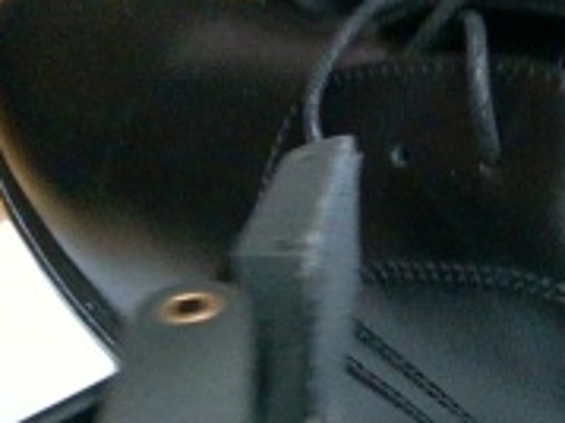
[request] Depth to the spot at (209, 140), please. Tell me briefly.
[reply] 143 mm, roughly.
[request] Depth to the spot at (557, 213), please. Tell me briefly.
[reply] 85 mm, roughly.
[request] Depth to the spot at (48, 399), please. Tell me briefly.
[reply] 192 mm, roughly.
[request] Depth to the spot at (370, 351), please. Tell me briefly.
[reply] 109 mm, roughly.
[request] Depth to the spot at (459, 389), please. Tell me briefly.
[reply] 100 mm, roughly.
